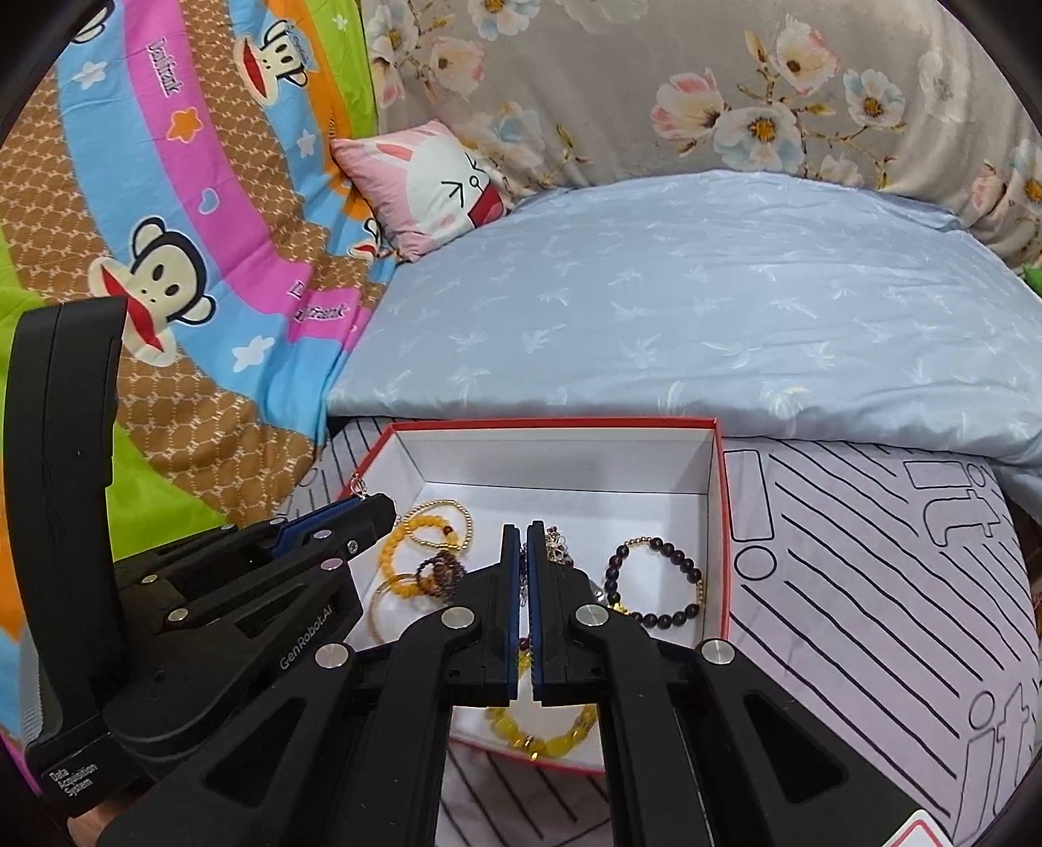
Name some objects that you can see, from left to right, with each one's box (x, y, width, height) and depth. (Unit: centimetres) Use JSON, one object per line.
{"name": "pink rabbit pillow", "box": [331, 120, 174, 141], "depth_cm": 72.7}
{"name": "white box", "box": [348, 418, 383, 355], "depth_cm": 26.6}
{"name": "brown bead bracelet", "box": [415, 549, 51, 54], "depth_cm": 24.7}
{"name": "yellow bead bracelet", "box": [486, 650, 112, 112], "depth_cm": 16.8}
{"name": "black bead bracelet", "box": [603, 537, 100, 92], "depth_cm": 21.6}

